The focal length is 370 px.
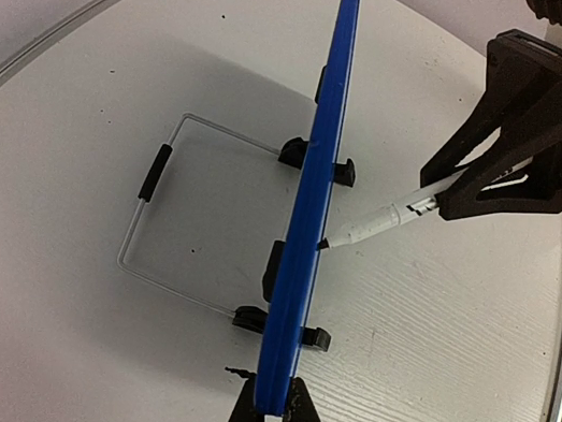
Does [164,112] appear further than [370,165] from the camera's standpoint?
No

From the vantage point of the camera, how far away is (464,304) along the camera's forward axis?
325 mm

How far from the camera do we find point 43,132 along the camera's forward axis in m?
0.30

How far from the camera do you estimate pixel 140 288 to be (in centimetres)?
26.3

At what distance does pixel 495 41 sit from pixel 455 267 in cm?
24.7

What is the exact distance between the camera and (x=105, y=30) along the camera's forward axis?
38.0 cm

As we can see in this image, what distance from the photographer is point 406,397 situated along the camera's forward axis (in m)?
0.27

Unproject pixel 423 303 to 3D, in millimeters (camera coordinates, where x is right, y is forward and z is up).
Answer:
(133, 315, -86)

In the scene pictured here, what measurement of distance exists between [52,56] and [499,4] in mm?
704

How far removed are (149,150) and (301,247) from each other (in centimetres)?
28.7

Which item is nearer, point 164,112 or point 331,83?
point 331,83

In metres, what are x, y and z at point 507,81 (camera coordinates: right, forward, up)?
(0.104, 0.139, 0.059)

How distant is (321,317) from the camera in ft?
0.95

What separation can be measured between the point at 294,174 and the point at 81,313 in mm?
224

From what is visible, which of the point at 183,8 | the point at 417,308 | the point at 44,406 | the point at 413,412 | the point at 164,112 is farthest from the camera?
the point at 183,8

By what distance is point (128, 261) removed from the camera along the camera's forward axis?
0.27 meters

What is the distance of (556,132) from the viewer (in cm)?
11.4

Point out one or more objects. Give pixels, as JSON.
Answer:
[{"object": "thin wire stand", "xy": [133, 229]}]
